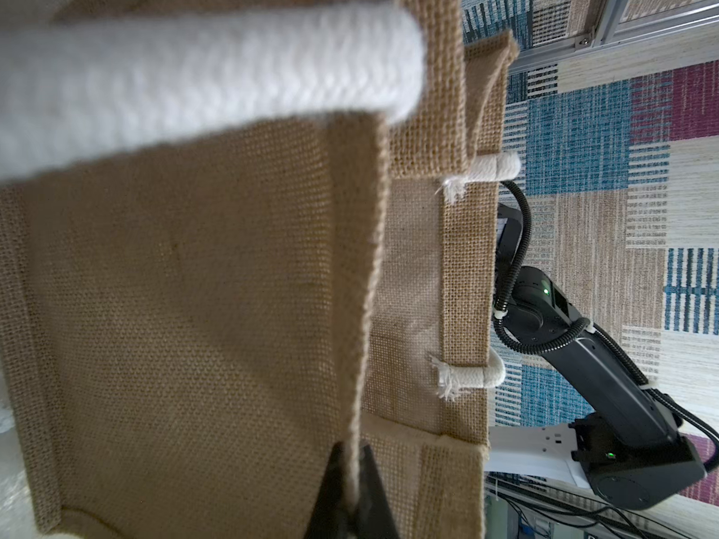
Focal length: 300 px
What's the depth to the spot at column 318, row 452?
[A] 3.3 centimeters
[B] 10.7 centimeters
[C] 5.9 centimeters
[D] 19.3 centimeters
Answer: B
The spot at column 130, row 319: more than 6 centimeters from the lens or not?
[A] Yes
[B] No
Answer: A
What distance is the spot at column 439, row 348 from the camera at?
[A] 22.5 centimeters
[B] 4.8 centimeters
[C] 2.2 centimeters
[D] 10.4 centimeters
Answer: A
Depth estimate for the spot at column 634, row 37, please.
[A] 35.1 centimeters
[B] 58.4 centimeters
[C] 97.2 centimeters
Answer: B
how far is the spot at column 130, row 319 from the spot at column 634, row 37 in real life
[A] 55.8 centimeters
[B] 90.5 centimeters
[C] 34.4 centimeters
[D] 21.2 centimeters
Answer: B
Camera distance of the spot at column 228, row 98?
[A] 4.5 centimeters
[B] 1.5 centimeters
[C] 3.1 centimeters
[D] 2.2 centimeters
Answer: A
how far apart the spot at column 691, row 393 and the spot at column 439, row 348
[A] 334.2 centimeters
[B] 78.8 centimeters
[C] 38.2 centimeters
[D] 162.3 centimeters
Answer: B
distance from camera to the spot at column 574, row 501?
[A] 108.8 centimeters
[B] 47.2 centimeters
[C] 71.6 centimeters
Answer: C
